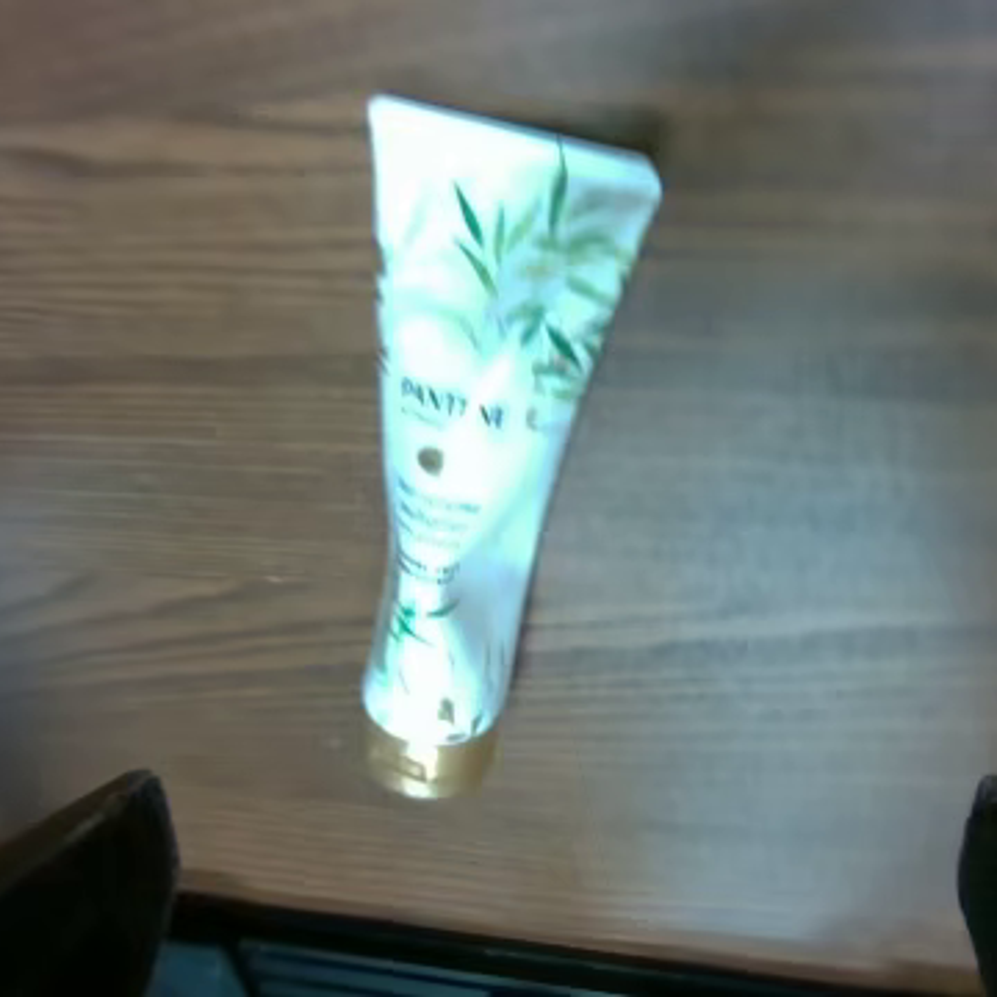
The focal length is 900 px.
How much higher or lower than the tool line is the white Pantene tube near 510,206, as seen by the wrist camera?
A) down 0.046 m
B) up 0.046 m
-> B) up 0.046 m
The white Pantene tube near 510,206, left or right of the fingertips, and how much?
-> Left 0.013 m
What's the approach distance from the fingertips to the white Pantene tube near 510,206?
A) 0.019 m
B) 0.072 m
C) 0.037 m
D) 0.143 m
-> D) 0.143 m
